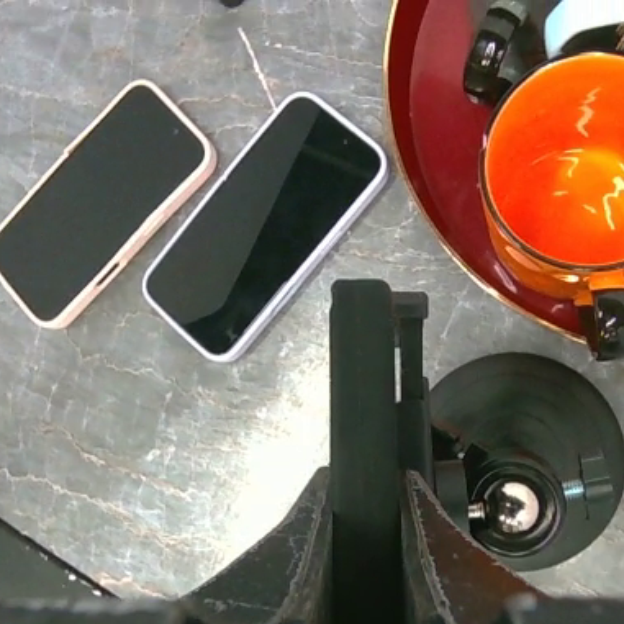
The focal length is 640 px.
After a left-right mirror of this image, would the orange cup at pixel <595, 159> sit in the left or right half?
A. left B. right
A
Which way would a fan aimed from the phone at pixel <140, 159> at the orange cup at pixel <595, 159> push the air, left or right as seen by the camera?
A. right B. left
A
